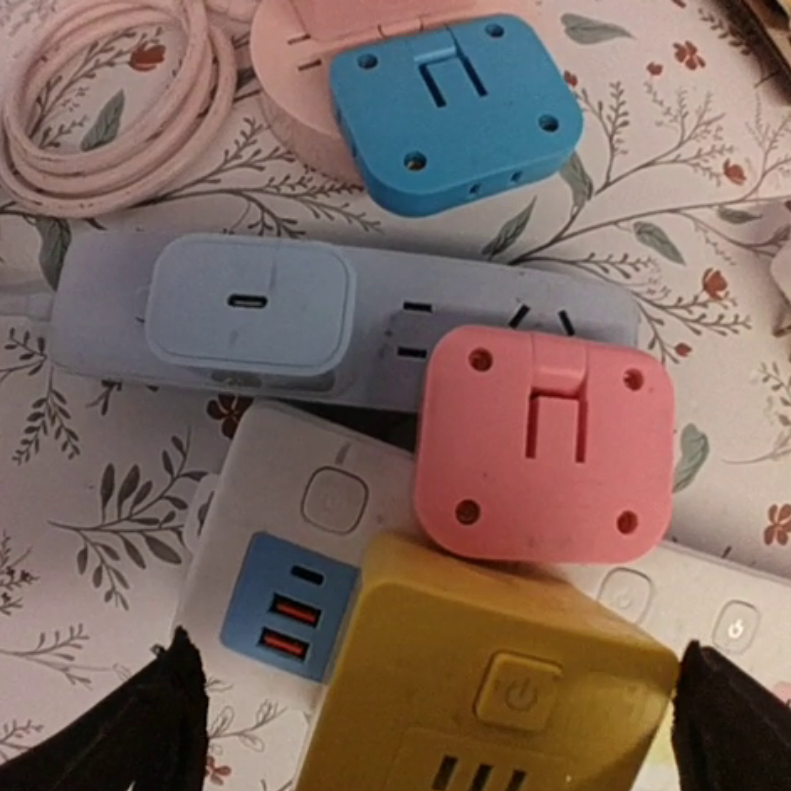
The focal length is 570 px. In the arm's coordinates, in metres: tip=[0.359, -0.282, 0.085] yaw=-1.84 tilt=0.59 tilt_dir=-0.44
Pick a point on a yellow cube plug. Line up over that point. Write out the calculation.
Yellow cube plug: at (489, 687)
Spot straight below the gripper: (440, 685)
Gap right in the image ≈ 0.006 m
Gap up in the image ≈ 0.004 m
Image right, in the arm's axes = (cos(yaw), sin(yaw)) = (cos(-1.84), sin(-1.84)) = (-0.266, -0.964)
Image up, in the arm's axes = (-sin(yaw), cos(yaw)) = (0.964, -0.266)
Move = gap right * image right + gap up * image up = 0.006 * (-0.266, -0.964) + 0.004 * (0.964, -0.266) = (0.002, -0.007) m
Goal = tip + move = (0.359, -0.282) + (0.002, -0.007) = (0.361, -0.289) m
Distance to move = sqrt(0.002^2 + (-0.007)^2) = 0.007 m
Lined up before the move (within 0.02 m)? 0.007 < 0.02, so yes
